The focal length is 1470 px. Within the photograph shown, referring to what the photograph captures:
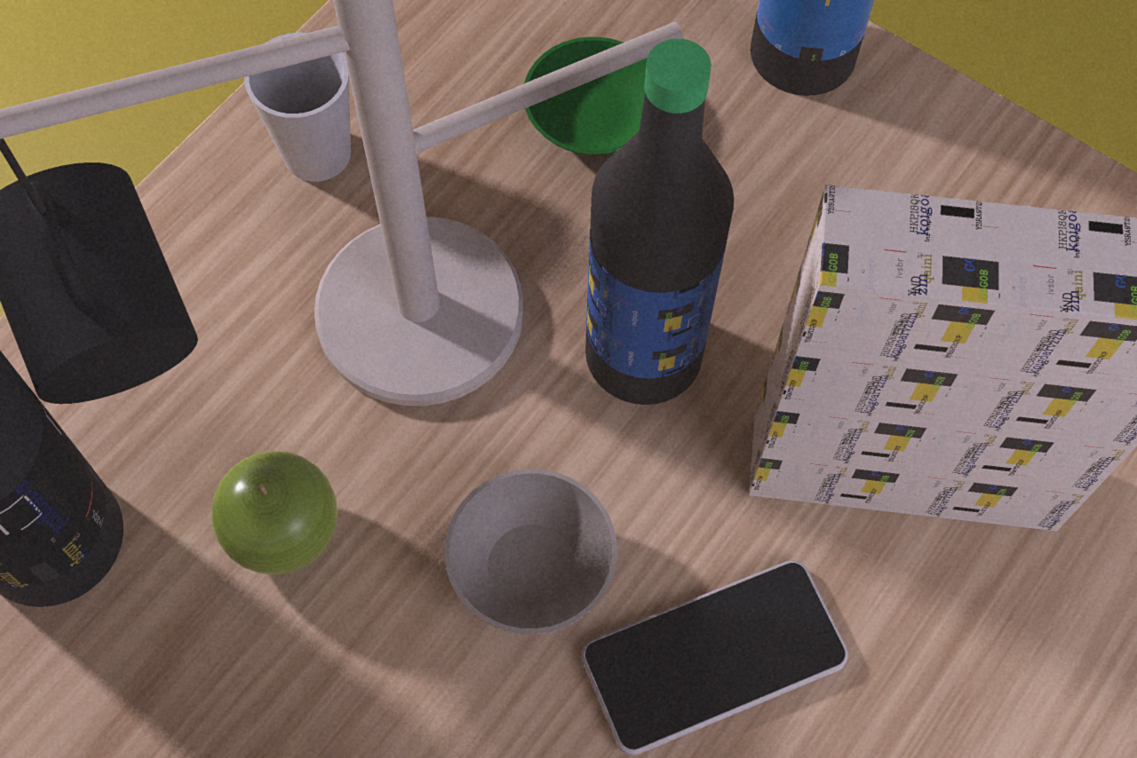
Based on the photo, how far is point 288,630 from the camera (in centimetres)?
87.2

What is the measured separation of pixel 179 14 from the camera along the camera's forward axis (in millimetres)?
1884

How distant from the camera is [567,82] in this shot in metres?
0.797

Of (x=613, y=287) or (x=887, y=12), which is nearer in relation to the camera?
(x=613, y=287)

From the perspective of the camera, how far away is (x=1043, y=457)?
804 millimetres

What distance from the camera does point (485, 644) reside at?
869mm

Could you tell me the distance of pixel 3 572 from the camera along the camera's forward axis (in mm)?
815

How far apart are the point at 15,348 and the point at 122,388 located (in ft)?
0.601

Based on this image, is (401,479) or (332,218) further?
(332,218)

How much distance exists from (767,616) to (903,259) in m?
0.282

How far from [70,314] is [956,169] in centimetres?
59.5

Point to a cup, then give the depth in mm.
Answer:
(315, 131), 941 mm

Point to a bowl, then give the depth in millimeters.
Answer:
(530, 551), 889 millimeters

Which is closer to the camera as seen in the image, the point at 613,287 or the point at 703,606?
the point at 613,287

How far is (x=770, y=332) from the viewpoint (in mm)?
957

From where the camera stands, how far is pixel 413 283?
897mm

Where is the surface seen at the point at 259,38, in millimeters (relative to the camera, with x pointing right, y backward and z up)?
(-392, -1869, 433)

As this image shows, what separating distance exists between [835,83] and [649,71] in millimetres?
392

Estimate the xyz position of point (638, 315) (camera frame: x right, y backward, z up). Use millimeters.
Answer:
(39, -826, 36)
